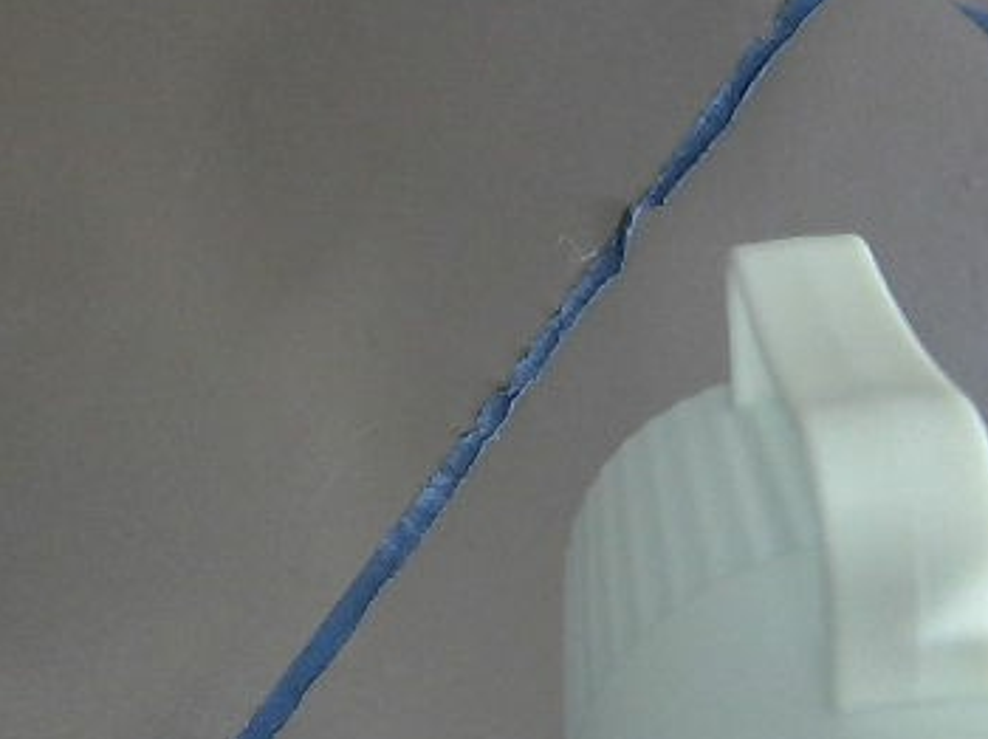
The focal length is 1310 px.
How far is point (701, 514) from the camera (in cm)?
18.1
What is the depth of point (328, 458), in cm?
37.9
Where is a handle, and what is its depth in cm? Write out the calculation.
Pixel: (907, 489)
Endpoints: (813, 492), (986, 432)
Span in pixels = √((986 - 813)² + (492 - 432)²) = 183 px
Real span ≈ 2.3 cm
Depth = focal length × real span / span in pixels = 1310 × 2.3 / 183 = 16.5 cm
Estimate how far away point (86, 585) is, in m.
0.37
